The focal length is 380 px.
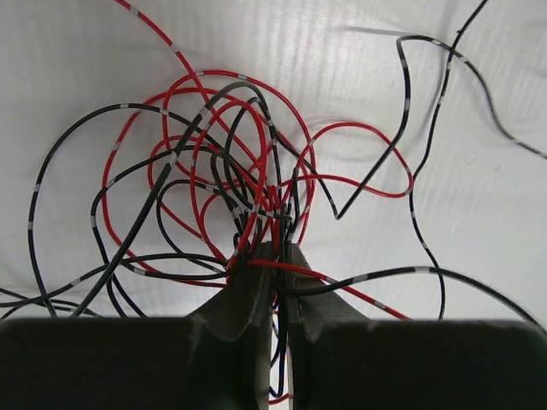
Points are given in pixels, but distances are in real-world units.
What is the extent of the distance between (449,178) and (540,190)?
0.050 metres

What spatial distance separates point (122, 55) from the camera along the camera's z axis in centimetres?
11.3

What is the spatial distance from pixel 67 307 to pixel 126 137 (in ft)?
0.284

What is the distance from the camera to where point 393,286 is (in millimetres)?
189

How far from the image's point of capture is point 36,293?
0.152 meters

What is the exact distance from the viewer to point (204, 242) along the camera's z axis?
171 mm

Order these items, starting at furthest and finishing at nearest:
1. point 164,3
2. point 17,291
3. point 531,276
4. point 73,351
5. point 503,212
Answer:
point 531,276 > point 503,212 > point 17,291 > point 164,3 > point 73,351

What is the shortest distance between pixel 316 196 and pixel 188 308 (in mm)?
81

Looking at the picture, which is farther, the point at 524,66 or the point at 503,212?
the point at 503,212

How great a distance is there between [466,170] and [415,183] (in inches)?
0.89

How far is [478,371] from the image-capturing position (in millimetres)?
29

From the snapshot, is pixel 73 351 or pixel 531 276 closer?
pixel 73 351

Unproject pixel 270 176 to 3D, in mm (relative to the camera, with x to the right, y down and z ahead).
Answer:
(-2, -11, 151)

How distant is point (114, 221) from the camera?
14.4 centimetres

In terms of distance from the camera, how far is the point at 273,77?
0.124 meters

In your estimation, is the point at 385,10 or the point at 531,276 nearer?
the point at 385,10

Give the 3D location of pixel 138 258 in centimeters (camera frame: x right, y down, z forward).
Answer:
(-5.7, 2.2, 15.4)

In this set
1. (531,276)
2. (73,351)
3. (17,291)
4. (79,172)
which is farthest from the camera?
(531,276)

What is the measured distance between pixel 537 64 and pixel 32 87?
17.5 cm

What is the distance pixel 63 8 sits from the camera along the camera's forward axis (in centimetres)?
10.4

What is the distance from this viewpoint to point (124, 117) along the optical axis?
12.3cm

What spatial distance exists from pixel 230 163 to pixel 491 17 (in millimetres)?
105

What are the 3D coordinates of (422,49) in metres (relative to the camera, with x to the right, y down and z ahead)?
(0.051, -0.054, 0.127)
